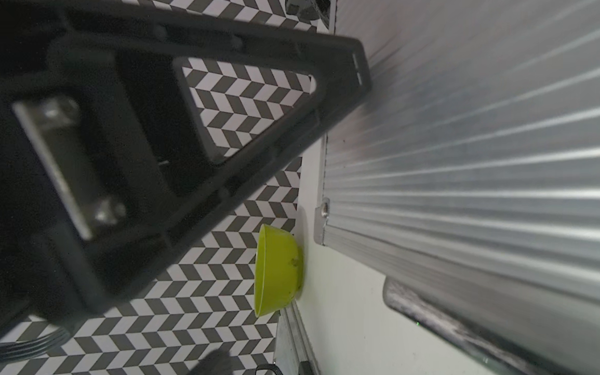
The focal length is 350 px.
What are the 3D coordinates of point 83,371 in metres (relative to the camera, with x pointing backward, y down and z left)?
(-0.592, 0.247, 0.309)

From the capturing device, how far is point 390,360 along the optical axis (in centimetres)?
21.1

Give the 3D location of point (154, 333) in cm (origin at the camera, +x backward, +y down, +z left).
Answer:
(-60.0, 20.6, 21.8)

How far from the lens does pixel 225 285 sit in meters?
0.61

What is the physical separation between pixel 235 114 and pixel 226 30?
49.5cm

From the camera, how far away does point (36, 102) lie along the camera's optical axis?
0.263 ft

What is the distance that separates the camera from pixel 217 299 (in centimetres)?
61.2

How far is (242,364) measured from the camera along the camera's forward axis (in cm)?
65.5

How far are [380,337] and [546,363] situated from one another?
0.16 meters

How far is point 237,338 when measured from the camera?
64.0 centimetres

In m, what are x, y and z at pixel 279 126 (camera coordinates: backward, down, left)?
(-0.107, -0.017, 0.005)

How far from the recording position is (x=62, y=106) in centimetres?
8.3

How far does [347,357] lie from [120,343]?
0.45 meters

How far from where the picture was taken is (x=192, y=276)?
59.5 cm

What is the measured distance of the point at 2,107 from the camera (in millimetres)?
76
